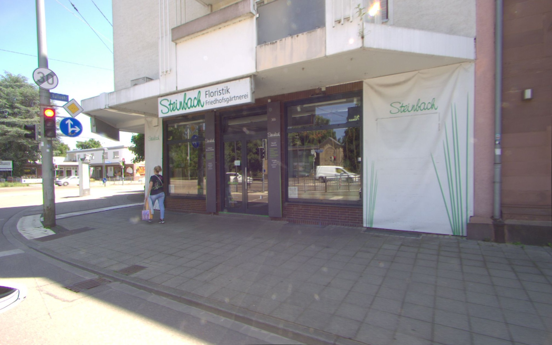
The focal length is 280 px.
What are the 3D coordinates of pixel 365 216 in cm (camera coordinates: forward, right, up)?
(645, 205, -85)

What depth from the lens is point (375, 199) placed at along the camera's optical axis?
6.36 m

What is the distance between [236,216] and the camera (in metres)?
8.34

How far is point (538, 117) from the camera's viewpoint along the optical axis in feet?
16.2

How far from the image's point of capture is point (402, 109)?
6050 millimetres

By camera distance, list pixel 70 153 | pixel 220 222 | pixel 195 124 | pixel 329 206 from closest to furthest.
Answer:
pixel 329 206 < pixel 220 222 < pixel 195 124 < pixel 70 153

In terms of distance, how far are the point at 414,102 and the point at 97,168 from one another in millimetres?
76107

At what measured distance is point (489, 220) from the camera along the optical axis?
525cm

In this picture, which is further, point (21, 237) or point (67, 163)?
point (67, 163)

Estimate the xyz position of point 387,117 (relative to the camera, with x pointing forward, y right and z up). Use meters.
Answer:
(6.19, 2.43, 1.28)

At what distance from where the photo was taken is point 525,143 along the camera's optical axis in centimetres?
505

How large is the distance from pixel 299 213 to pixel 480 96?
4.53 meters

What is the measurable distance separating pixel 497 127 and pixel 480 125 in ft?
0.92

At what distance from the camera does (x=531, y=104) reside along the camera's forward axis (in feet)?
16.3

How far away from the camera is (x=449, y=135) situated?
561 cm

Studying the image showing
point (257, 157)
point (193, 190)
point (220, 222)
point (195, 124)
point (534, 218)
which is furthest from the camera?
point (257, 157)

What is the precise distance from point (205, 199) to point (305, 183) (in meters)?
3.42

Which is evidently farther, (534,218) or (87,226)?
(87,226)

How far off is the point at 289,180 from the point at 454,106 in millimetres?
4088

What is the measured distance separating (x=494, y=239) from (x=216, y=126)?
287 inches

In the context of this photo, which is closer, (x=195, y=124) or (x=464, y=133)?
(x=464, y=133)

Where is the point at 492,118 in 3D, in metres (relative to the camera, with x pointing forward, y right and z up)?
(5.26, 4.01, 1.05)

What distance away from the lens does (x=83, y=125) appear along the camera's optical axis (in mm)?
8761
